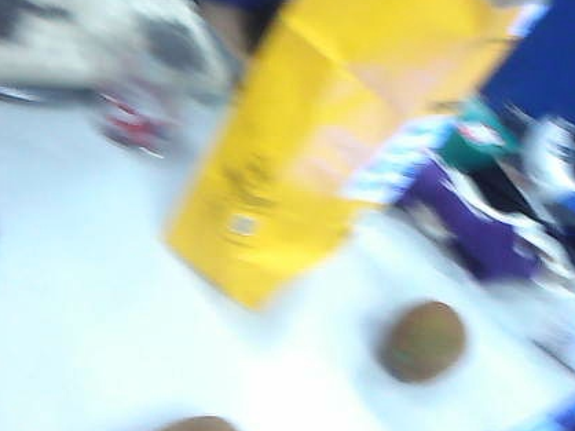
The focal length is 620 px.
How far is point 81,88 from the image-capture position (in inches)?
21.79

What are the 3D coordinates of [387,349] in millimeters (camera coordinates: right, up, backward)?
(75, -100, -471)

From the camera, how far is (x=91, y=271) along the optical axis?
16.84 inches

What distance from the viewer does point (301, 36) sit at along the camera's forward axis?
354 mm

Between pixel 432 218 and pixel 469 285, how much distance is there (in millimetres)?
76

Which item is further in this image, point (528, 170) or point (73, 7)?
point (528, 170)

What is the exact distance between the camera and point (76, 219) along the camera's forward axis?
45.5 cm

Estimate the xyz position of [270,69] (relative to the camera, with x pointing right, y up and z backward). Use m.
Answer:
(-0.010, 0.088, -0.372)

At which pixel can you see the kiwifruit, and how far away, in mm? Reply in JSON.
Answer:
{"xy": [420, 340], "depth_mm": 455}

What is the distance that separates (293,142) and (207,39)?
1.083ft

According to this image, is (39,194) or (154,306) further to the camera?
(39,194)

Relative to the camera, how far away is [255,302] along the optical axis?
0.458m

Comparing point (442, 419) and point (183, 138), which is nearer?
point (442, 419)

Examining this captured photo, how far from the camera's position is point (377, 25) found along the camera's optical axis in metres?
0.332

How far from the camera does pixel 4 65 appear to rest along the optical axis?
0.499 meters

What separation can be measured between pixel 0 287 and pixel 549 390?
444 mm

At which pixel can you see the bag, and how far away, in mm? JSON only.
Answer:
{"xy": [351, 95], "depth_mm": 353}

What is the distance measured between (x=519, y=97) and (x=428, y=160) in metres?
0.361

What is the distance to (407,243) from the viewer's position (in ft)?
2.030
